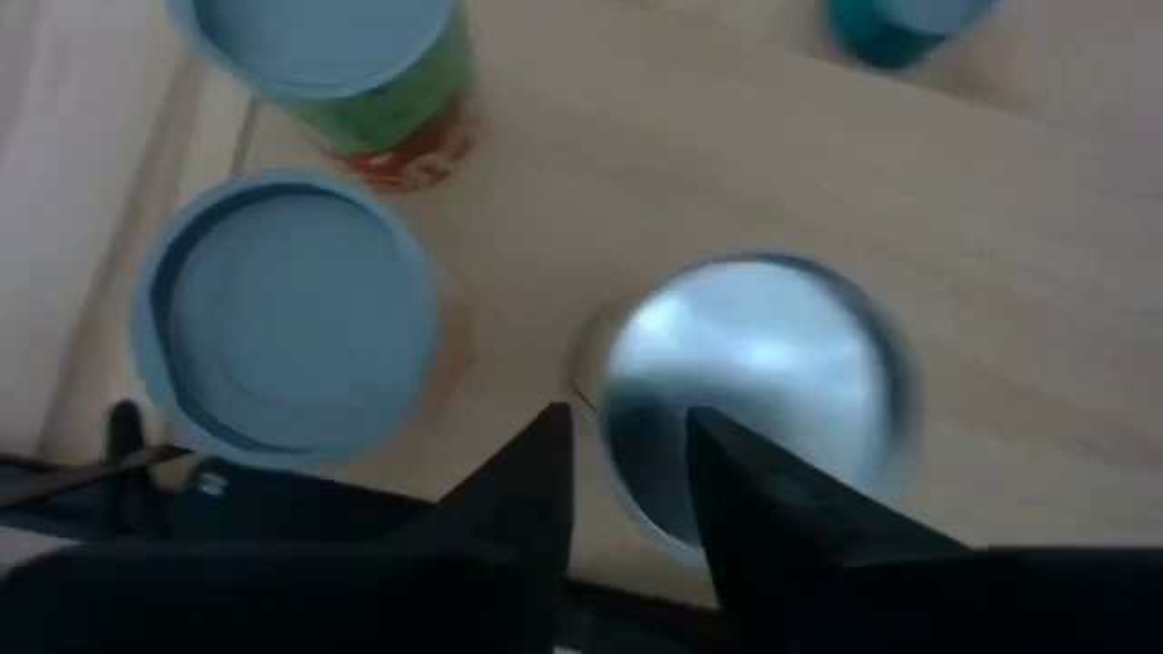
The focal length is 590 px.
Is the can lid at 288,306 more than 0.08 m in width? Reply YES or NO. NO
What is the direct line distance between the can lid at 288,306 and the tall can at 360,64, in m? 0.056 m
At what distance from the camera does the tall can at 360,64 appear, in m? 0.131 m
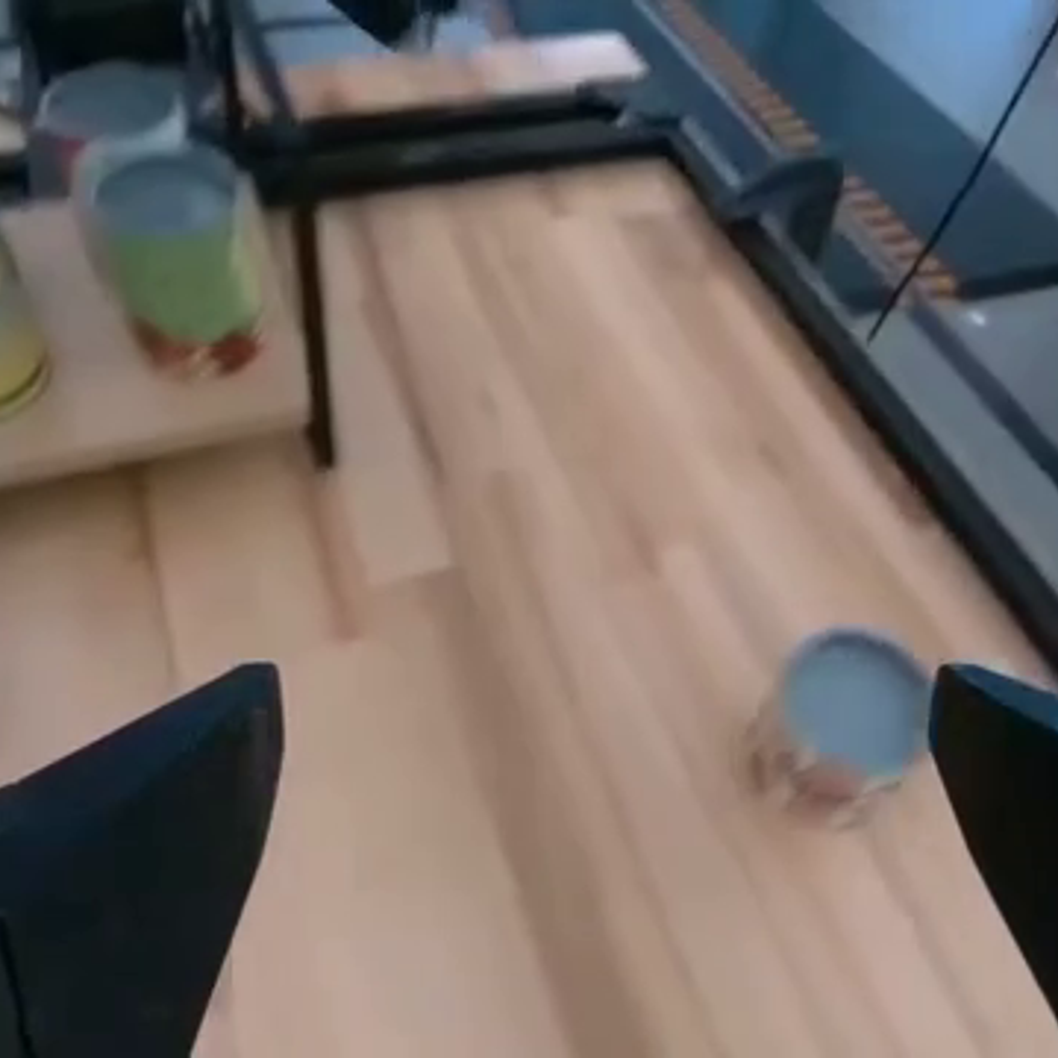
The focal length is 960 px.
Is the green can at 168,195 more than 0.2 m in width? Reply YES or NO. NO
At what distance from the camera does the green can at 168,195 appear, in m? 0.414 m
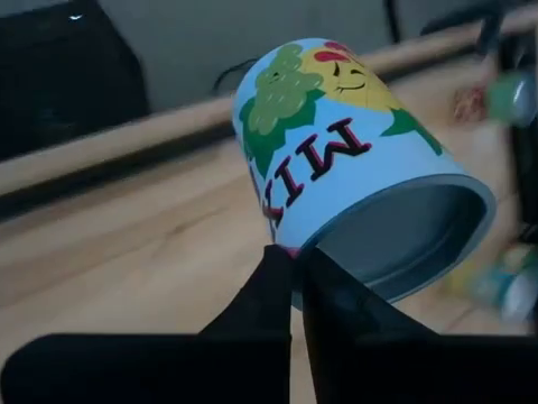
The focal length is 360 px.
Is the can at 369,195 more than 0.1 m in width? Reply YES or NO. NO
At what distance from the camera does the can at 369,195 appear, in m? 0.091 m
